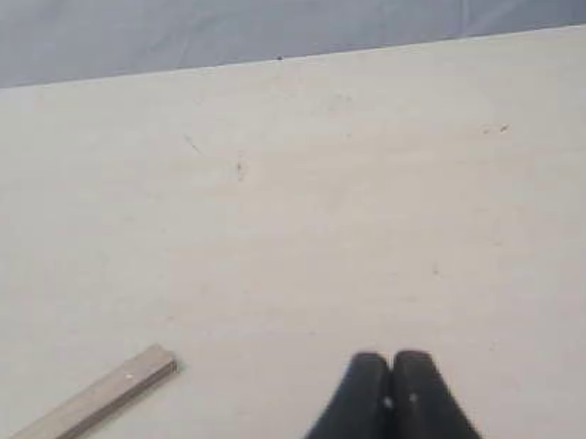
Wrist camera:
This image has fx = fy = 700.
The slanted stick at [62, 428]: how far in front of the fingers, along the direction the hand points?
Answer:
Approximately 173 mm.
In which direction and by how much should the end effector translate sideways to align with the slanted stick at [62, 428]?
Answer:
My estimate is 151 mm left.
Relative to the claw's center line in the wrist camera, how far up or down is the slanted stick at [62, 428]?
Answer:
133 mm down.
